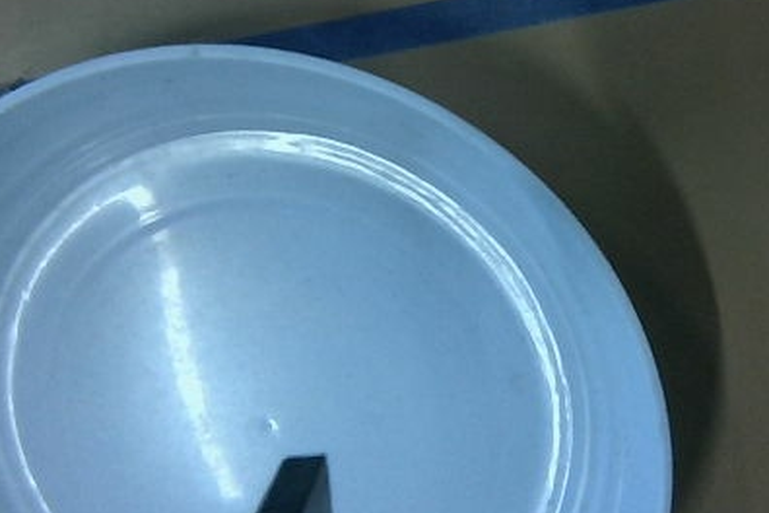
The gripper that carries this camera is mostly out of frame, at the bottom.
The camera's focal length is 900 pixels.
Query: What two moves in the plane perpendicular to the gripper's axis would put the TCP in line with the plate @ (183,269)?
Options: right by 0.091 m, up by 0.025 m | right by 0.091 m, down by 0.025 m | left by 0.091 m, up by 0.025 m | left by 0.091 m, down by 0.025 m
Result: left by 0.091 m, up by 0.025 m
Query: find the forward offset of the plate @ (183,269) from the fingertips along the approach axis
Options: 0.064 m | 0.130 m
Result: 0.064 m
